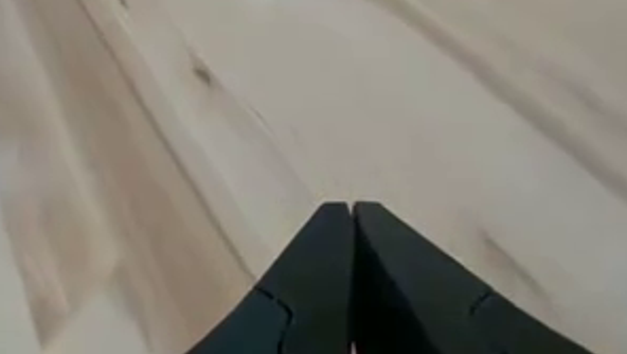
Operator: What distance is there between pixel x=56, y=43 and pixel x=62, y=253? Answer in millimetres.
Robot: 109 mm.
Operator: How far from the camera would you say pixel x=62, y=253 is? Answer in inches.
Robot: 9.5 in.
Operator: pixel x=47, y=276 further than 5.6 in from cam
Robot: Yes.
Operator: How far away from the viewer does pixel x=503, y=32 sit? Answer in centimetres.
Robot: 16.9 cm.
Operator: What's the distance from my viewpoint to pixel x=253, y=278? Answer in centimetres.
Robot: 18.8 cm.
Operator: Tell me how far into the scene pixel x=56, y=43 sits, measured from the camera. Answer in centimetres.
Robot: 30.2 cm.
